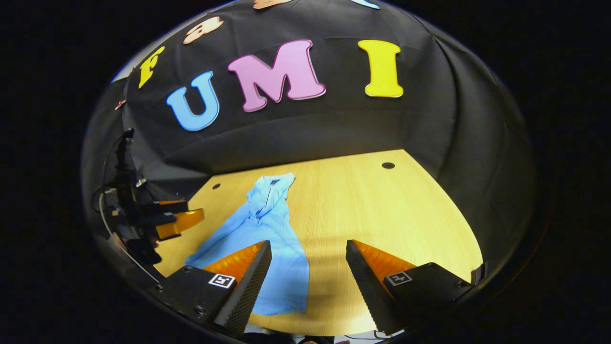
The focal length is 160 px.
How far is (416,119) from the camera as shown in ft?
1.66

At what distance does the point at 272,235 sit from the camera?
37.8 cm

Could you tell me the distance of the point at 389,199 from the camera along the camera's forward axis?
392 mm

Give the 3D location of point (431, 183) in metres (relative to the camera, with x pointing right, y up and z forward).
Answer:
(0.419, -0.030, 0.385)

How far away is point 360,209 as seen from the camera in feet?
1.30

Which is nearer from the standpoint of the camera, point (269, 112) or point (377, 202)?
point (377, 202)

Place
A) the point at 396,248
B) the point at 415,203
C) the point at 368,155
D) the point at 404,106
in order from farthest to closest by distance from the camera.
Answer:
the point at 368,155 > the point at 404,106 > the point at 415,203 > the point at 396,248

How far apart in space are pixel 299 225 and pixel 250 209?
182 mm

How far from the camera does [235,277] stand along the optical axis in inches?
2.84

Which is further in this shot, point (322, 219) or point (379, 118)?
point (379, 118)

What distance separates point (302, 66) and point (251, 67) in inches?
7.52

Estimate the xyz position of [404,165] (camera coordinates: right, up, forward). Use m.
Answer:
(0.390, 0.047, 0.516)

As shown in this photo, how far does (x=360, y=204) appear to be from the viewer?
413mm

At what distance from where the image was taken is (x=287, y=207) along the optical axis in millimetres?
469

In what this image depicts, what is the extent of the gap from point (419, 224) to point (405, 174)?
242 mm

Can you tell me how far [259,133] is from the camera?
2.036 ft

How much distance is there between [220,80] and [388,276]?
0.75m

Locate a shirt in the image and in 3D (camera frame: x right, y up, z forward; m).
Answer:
[275,239], at (-0.082, -0.189, 0.365)
